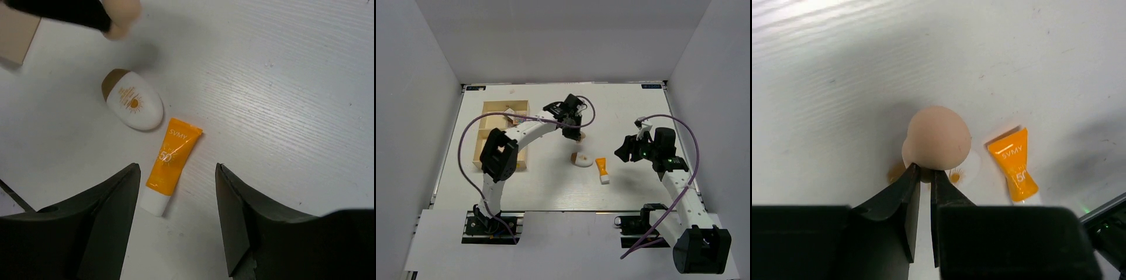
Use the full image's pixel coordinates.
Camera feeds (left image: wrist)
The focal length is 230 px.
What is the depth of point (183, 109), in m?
0.291
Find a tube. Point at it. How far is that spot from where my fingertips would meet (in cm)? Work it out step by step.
Where the fingertips would meet: pixel (177, 168), depth: about 14.9 cm
Tube: pixel (171, 162), depth: about 26.7 cm
Forward = object depth - fingertip depth = 26.7 - 14.9 = 11.8 cm
Right of the fingertips: about -1.2 cm
Down from the fingertips: about 0.6 cm
Straight-line distance = sqrt(forward^2 + right^2 + down^2) = sqrt(11.8^2 + (-1.2)^2 + 0.6^2) = 11.9 cm
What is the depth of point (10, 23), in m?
0.361
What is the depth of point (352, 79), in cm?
23.4
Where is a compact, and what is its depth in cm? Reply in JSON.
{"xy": [134, 106], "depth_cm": 29.0}
